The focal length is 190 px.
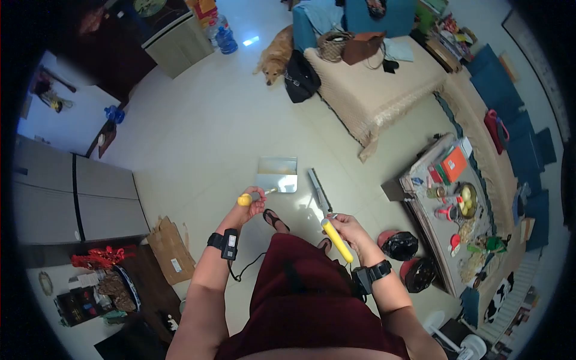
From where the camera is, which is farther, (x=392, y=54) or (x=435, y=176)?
(x=392, y=54)

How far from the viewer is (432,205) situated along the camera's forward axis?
88.9 cm

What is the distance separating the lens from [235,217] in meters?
0.455

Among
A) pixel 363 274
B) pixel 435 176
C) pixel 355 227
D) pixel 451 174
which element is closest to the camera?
pixel 363 274

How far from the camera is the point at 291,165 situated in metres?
1.202

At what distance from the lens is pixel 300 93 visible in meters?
1.353

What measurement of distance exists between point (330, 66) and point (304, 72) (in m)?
0.220

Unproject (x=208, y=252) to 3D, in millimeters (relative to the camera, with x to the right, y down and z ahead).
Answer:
(-192, 152, 361)

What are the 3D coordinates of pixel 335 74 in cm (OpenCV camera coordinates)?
(27.7, -75.6, 108.8)

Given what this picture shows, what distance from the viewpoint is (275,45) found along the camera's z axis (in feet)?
4.456

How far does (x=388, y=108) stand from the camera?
3.273 feet

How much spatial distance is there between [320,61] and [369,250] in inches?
49.12

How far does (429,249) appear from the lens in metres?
1.033

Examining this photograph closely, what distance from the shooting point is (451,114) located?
4.102 feet

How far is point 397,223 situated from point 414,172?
0.459m

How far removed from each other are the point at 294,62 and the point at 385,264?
142.4cm

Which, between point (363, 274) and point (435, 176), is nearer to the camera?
point (363, 274)

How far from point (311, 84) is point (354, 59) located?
38.7 centimetres

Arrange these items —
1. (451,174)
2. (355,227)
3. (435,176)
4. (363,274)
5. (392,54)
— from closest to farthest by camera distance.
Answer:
1. (363,274)
2. (355,227)
3. (451,174)
4. (435,176)
5. (392,54)

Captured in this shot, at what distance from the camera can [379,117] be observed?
1.020 metres

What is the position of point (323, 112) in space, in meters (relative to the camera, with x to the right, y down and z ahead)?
(0.234, -0.578, 1.387)

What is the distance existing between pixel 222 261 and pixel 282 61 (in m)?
1.637
